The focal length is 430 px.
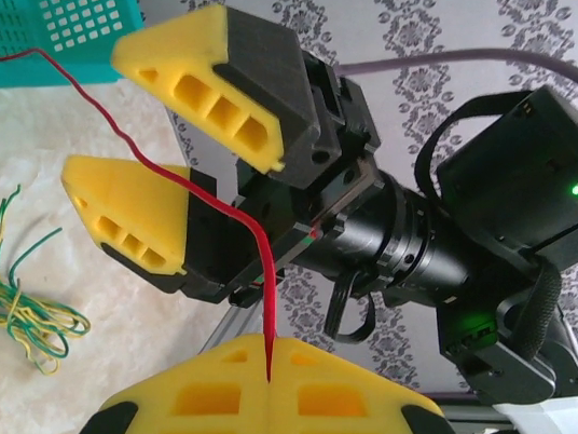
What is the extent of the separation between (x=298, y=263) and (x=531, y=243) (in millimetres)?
102

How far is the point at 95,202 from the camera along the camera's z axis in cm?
16.7

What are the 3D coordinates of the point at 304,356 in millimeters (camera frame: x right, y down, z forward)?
(3, 27, 82)

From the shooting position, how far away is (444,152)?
591 mm

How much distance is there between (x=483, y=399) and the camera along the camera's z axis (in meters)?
0.24

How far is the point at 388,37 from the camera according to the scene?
21.71 inches

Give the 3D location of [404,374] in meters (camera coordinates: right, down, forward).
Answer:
(0.202, 0.274, 0.759)

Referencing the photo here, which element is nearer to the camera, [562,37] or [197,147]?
[562,37]

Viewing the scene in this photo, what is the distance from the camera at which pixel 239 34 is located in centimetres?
13.1

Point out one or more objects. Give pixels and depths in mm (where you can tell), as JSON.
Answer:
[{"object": "red cable", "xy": [197, 193]}, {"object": "teal basket", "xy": [36, 4], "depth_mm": 397}]

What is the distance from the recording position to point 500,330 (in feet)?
0.68

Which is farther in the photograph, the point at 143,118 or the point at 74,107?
the point at 143,118

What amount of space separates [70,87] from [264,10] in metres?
0.29

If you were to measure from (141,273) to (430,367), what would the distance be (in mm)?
672

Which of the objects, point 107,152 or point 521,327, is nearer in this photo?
point 521,327

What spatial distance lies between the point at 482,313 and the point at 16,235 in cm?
36.7

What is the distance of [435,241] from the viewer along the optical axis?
0.660 ft

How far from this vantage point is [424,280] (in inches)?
8.13
